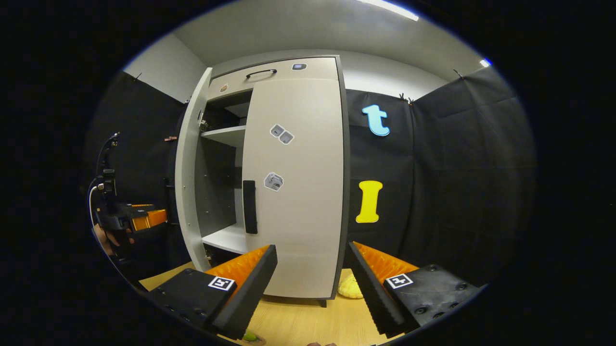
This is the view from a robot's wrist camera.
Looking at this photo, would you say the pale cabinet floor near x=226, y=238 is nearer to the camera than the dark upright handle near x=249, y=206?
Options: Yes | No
No
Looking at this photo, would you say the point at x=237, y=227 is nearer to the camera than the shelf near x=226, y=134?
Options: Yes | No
No
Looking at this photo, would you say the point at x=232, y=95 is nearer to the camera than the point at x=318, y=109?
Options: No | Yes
No
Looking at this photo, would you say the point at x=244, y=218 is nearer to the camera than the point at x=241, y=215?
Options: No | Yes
Yes
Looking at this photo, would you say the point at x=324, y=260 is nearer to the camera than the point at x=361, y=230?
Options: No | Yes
Yes
